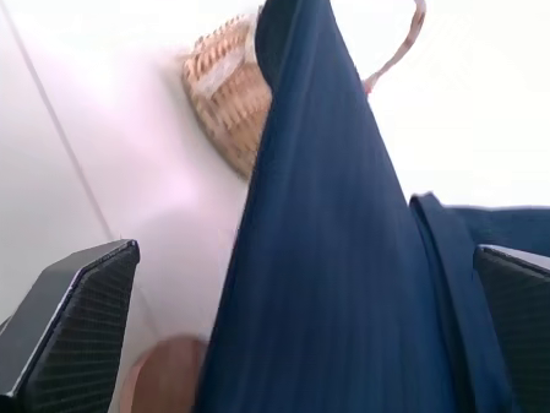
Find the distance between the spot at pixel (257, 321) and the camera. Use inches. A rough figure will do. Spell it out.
four inches
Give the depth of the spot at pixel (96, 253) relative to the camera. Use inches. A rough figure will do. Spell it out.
three inches
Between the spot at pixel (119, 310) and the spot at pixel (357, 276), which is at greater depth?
the spot at pixel (357, 276)
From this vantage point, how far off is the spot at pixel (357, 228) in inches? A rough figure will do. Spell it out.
five inches
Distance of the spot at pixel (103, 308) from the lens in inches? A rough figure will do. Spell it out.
three inches
